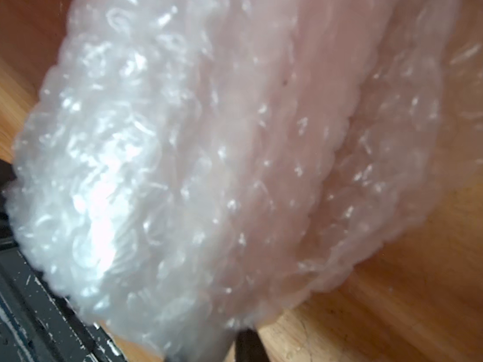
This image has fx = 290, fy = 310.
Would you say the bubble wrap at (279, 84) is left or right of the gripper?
I'd say right.
